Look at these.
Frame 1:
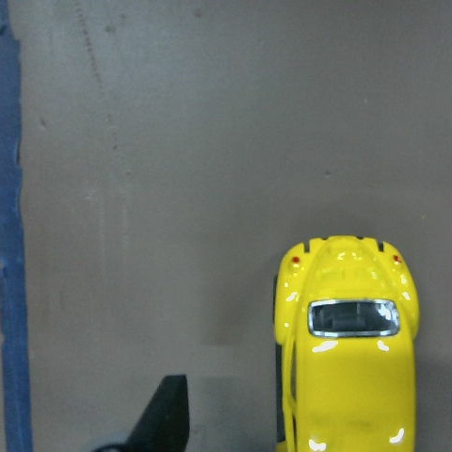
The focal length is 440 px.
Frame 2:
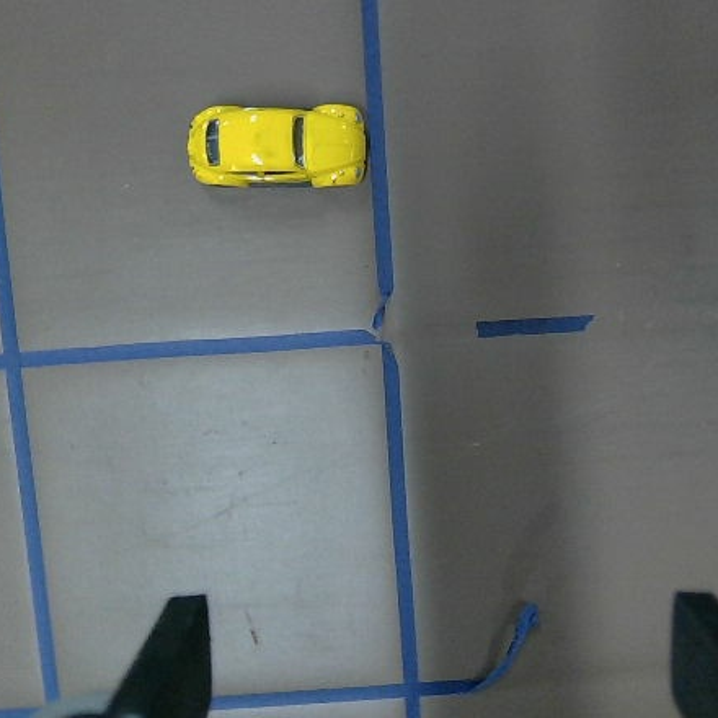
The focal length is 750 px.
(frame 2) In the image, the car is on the left.
